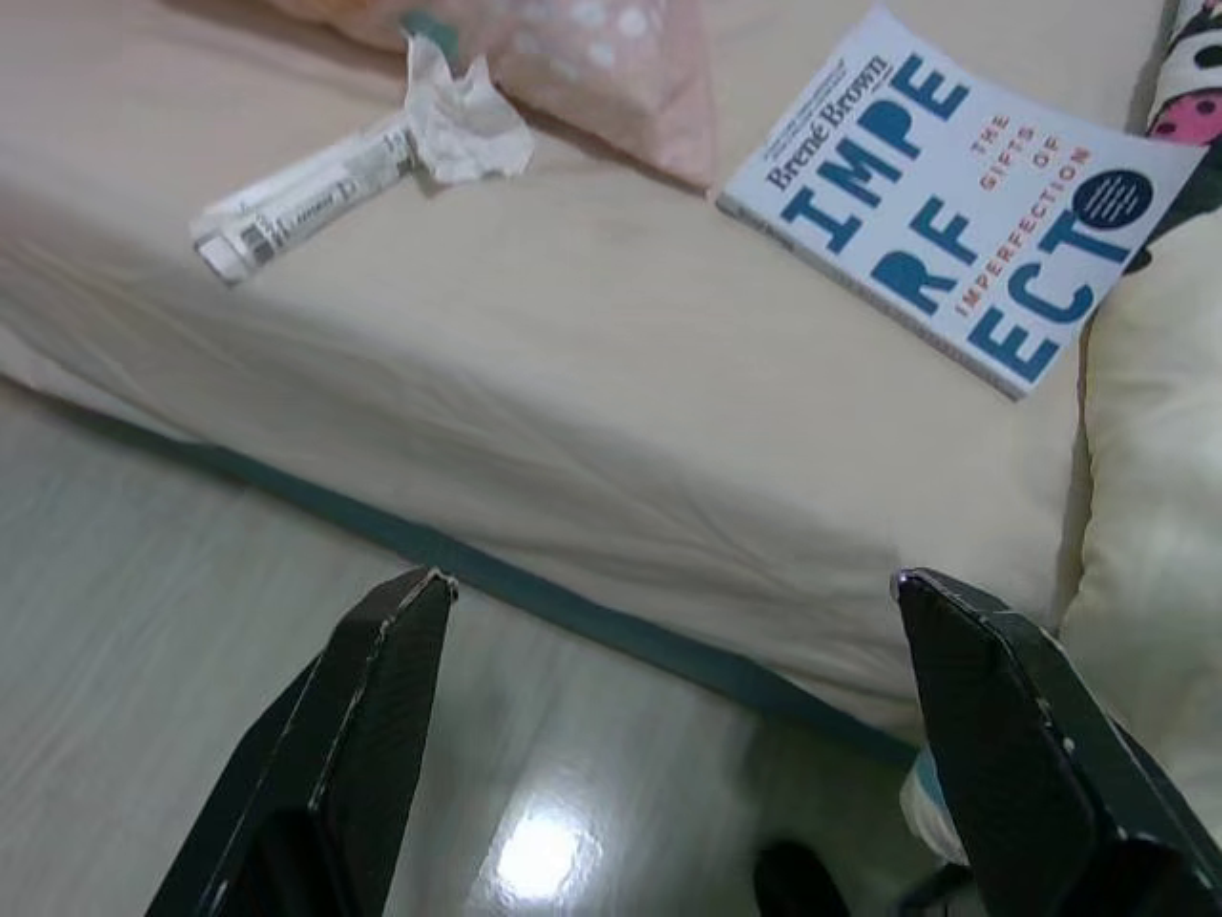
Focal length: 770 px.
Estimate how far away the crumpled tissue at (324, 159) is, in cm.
41.0
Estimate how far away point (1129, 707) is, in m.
0.34
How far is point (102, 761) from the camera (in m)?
0.68
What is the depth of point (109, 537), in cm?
78.0
